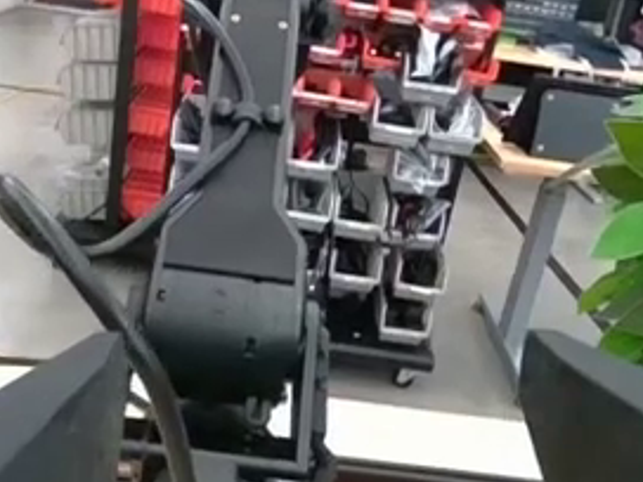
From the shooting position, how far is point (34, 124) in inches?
158.51

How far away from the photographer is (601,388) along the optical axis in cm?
8.9

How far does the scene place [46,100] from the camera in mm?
4419

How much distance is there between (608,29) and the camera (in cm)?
458.6

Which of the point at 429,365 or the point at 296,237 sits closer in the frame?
the point at 296,237

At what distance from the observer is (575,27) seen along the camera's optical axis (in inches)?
177.38

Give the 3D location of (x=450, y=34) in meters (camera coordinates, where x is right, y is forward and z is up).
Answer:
(0.336, 2.074, 0.553)

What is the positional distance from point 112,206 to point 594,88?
1.61 metres

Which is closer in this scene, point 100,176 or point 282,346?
point 282,346

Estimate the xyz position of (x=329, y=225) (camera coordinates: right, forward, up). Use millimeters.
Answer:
(16, 2225, 45)

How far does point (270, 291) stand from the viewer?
0.984 feet

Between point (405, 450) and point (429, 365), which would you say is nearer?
point (405, 450)

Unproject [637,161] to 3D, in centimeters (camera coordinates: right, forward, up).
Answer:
(11.1, 28.2, 2.8)

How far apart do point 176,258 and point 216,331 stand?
3.5 centimetres

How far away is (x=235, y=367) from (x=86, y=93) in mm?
2522

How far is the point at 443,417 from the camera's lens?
2.549ft

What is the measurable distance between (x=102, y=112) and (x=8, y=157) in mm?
1153

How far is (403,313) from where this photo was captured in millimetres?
2423

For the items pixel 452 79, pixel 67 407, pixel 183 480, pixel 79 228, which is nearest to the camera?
pixel 67 407

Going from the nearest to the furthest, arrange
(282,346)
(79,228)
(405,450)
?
(282,346) → (405,450) → (79,228)

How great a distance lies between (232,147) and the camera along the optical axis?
1.111ft

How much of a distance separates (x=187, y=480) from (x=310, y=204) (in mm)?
2032

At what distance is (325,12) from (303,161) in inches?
68.31
